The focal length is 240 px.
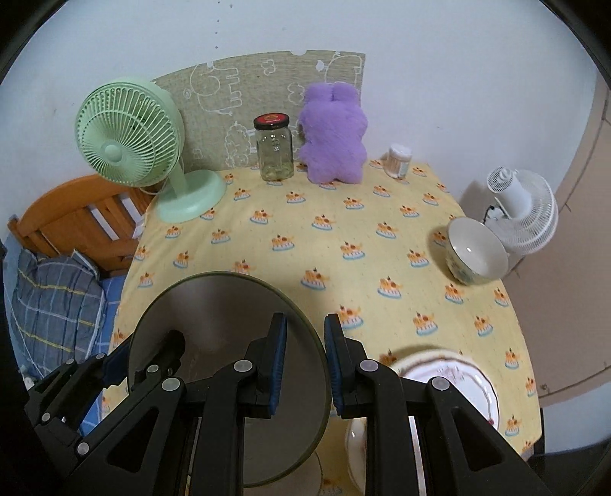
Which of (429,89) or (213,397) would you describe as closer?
(213,397)

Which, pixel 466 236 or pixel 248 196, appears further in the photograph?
pixel 248 196

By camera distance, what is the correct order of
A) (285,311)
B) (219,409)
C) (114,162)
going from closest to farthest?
1. (219,409)
2. (285,311)
3. (114,162)

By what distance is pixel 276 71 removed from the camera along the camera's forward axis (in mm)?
363

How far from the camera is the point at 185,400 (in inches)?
2.48

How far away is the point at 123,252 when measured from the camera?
69.6 centimetres

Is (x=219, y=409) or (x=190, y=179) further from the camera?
(x=190, y=179)

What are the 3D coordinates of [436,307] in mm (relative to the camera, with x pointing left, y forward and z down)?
(-203, 314, 70)

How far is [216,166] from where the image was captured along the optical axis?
0.538m

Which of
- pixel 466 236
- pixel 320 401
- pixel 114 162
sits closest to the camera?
pixel 320 401

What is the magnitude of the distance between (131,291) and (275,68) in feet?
1.683

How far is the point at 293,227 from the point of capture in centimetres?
41.3

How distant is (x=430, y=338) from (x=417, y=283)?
0.299 ft

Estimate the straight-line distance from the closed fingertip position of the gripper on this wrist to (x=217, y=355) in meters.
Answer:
0.063

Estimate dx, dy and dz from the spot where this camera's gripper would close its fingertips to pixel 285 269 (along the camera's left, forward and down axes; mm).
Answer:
(29, 233, -24)

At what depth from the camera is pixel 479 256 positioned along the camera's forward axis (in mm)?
332

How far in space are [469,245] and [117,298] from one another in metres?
1.025

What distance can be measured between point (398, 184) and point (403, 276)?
248 mm

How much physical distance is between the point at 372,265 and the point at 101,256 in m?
0.981

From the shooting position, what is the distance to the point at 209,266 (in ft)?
1.211

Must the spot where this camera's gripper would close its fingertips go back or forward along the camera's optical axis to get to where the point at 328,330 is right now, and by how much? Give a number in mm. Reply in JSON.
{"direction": "back", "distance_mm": 23}

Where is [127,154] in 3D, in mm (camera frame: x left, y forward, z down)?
(265, 253, -161)

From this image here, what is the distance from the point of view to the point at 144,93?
19.7 cm

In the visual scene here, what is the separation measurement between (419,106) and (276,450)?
0.656 metres

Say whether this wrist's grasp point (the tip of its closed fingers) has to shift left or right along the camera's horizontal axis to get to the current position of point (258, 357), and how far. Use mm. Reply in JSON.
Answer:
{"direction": "left", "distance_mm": 19}

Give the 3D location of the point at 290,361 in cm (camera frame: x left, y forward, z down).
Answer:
(0.7, 11.5, 5.2)

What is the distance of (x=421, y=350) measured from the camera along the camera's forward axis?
0.278 m
